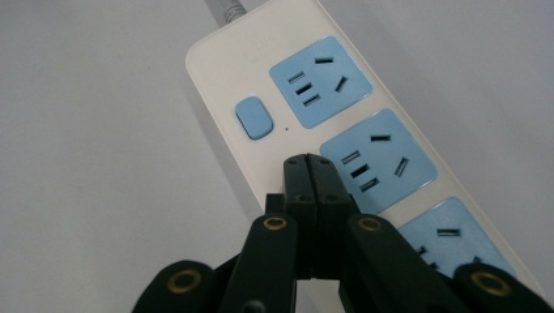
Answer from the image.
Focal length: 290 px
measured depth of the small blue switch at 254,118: 0.120 metres
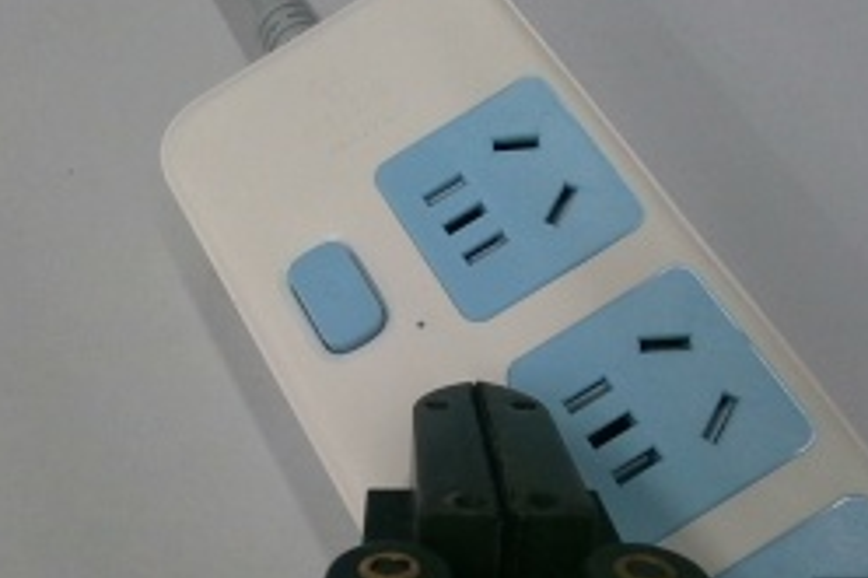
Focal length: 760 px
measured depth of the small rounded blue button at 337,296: 0.125 metres
